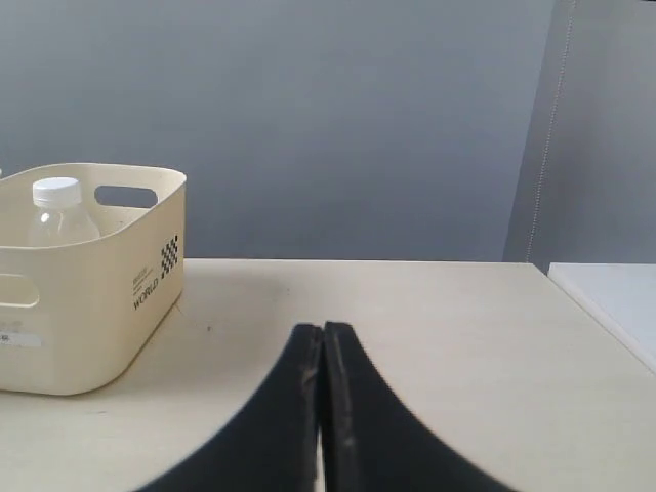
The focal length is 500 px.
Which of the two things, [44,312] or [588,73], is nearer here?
[44,312]

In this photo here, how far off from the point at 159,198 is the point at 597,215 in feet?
2.906

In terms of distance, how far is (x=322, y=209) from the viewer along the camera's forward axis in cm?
98.4

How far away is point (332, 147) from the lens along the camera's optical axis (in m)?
0.941

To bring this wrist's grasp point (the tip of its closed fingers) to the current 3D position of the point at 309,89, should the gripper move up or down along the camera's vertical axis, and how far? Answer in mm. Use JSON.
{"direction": "up", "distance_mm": 273}

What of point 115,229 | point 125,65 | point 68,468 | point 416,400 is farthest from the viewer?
point 125,65

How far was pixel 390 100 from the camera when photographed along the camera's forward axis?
921mm

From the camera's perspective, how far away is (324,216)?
990 millimetres

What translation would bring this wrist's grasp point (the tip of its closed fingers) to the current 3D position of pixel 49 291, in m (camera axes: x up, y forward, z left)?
(-0.018, 0.262, 0.207)

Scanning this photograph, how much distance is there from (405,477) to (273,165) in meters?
0.899

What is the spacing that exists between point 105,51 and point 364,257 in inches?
23.54

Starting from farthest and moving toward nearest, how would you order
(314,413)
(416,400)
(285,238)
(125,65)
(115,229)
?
1. (285,238)
2. (125,65)
3. (115,229)
4. (416,400)
5. (314,413)

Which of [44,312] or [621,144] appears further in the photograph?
[621,144]

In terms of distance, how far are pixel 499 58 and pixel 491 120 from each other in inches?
4.32

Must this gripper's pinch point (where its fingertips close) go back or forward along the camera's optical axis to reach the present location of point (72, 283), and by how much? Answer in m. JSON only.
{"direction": "forward", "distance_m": 0.265}

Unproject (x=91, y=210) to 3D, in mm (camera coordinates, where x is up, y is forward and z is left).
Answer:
(18, 605, 279)

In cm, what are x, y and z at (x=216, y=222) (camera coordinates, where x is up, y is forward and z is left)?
(0.5, 97.3, 21.2)

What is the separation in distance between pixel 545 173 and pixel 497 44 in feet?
0.898

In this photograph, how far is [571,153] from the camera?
0.996 meters

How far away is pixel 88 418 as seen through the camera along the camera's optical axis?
0.409 metres

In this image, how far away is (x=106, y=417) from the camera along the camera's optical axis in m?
0.411

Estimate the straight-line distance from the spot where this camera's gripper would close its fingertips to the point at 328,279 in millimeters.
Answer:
532

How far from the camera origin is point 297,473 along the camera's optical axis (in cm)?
6.2

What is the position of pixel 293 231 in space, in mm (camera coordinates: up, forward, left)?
(-11, 995, 65)

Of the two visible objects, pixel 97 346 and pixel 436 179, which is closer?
pixel 97 346

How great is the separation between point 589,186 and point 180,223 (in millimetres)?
842

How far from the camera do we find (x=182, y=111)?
890 mm
